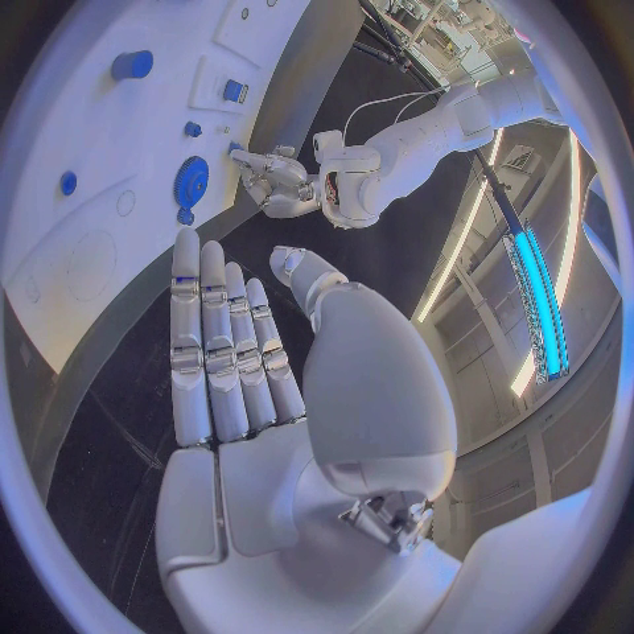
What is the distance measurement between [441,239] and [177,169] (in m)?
1.268

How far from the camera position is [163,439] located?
47.1 centimetres

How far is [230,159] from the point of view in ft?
0.840

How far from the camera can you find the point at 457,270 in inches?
79.19

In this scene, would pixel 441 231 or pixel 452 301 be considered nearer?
pixel 441 231

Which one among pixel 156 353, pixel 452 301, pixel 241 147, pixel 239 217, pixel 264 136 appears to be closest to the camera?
pixel 241 147

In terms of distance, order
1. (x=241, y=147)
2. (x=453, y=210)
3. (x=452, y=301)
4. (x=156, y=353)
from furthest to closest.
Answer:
(x=452, y=301) → (x=453, y=210) → (x=156, y=353) → (x=241, y=147)

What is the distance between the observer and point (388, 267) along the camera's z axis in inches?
37.99

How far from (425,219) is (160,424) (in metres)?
1.505

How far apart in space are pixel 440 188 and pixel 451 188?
3.70 inches

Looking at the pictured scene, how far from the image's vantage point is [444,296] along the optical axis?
7.696 feet

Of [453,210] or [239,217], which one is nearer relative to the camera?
[239,217]

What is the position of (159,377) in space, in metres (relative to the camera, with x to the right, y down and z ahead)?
(-0.594, 0.191, 0.540)

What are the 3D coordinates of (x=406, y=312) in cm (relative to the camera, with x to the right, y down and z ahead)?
(63.8, -2.2, 108.5)

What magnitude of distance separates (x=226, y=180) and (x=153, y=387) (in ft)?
2.123

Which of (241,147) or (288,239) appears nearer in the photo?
(241,147)

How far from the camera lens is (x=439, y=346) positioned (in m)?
2.301

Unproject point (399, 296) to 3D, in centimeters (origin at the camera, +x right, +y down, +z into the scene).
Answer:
(56.8, -10.1, 104.7)

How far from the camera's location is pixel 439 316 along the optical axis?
243.8 cm

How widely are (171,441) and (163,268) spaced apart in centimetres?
59.4

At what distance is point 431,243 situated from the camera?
911 millimetres

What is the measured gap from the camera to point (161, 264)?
222mm

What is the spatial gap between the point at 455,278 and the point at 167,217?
10.192 ft
